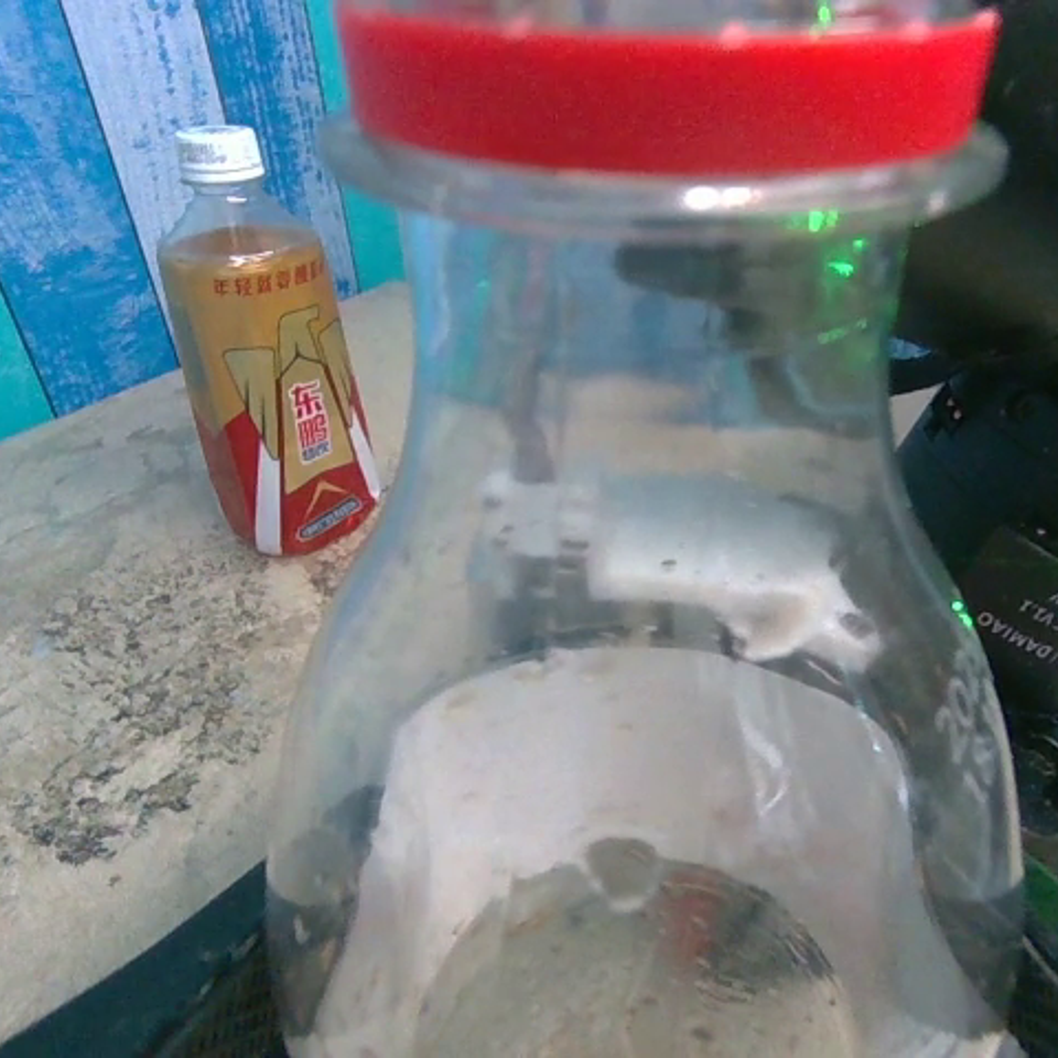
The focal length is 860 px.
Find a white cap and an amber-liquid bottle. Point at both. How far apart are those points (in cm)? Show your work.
White cap: pixel (214, 153), depth ≈ 33.3 cm
Amber-liquid bottle: pixel (252, 307), depth ≈ 34.7 cm
Gap across the image ≈ 5.8 cm
Depth gap = 34.7 − 33.3 = 1.4 cm
Distance = √(gap across the image² + depth gap²) = √(5.8² + 1.4²) = 6.0 cm
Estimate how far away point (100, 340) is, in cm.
57.5
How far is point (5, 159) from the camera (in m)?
0.50
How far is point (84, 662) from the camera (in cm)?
34.8
